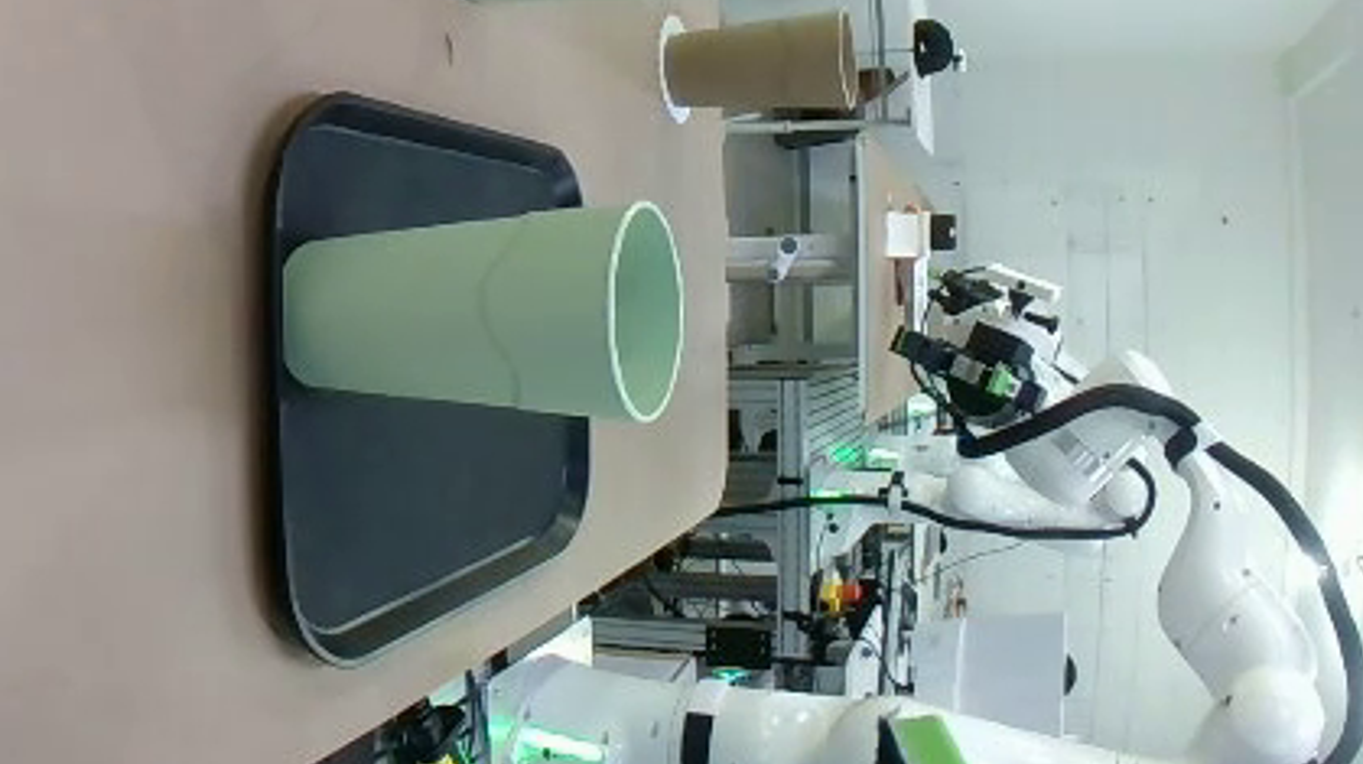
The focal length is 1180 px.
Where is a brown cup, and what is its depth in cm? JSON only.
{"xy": [785, 63], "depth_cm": 96.4}
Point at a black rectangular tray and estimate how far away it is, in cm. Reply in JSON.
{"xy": [418, 502], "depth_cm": 61.6}
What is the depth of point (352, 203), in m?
0.547
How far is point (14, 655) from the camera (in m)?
0.357
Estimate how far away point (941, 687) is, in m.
2.317
